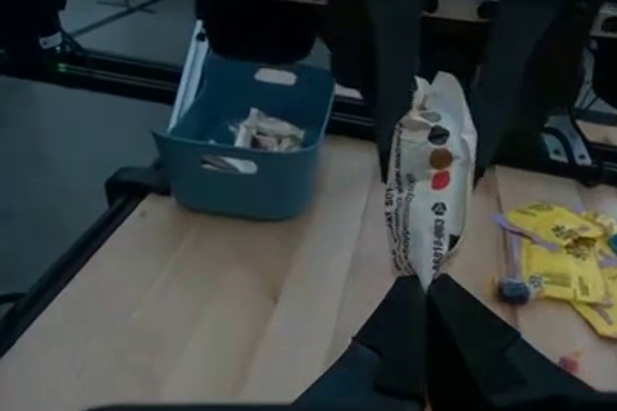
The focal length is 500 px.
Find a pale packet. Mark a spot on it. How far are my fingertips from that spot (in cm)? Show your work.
Where the fingertips would meet: at (412, 296), depth ~ 10.9 cm
Pale packet: at (428, 176), depth ~ 11.4 cm
Ahead = object depth - fingertip depth = 11.4 - 10.9 = 0.5 cm
Right of the fingertips ~ 0.4 cm
Down from the fingertips ~ -2.6 cm
Total distance = sqrt(ahead**2 + right**2 + down**2) = sqrt(0.5**2 + 0.4**2 + (-2.6)**2) = 2.7 cm
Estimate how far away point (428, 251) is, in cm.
10.7
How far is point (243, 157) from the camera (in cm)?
40.1
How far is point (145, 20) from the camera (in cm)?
338.1
